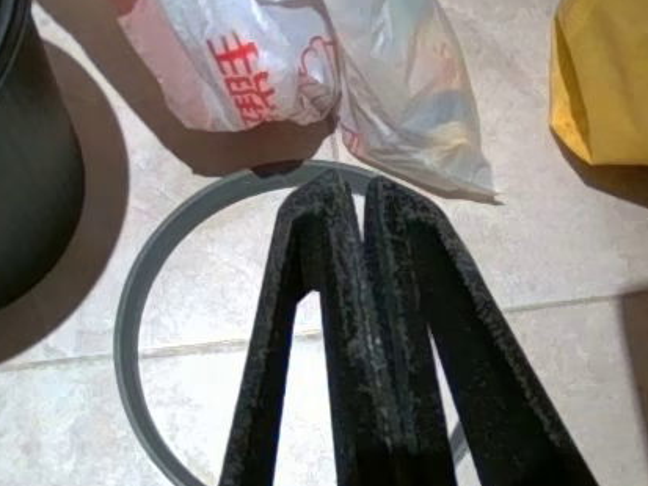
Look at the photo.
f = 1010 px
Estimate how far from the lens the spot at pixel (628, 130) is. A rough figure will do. Close to 65 cm.
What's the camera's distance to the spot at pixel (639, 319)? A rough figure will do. Approximately 69 cm.
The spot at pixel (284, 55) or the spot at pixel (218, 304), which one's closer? I'd say the spot at pixel (284, 55).
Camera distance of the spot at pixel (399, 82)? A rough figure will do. Maybe 65 cm.
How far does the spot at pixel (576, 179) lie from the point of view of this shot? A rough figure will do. Depth: 72 cm.
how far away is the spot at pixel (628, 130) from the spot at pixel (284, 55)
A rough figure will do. Estimated: 23 cm.
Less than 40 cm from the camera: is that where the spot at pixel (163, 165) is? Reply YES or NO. NO
